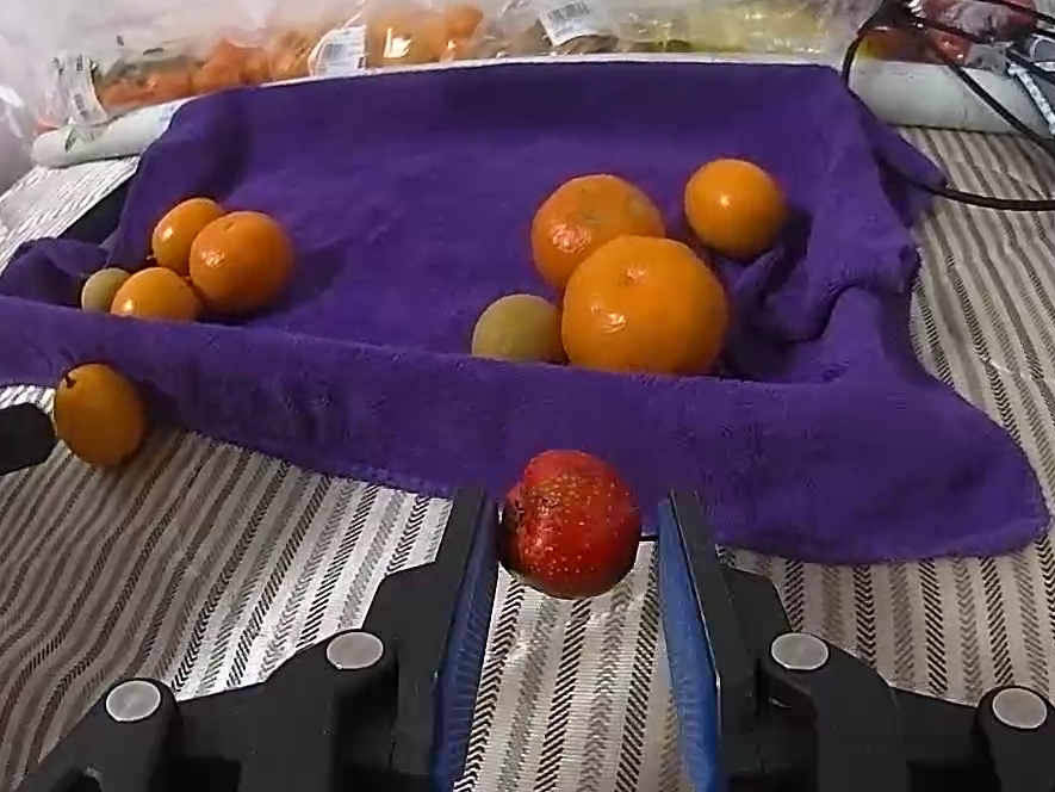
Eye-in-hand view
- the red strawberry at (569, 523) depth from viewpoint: 0.11 m.
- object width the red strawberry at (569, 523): 0.02 m.
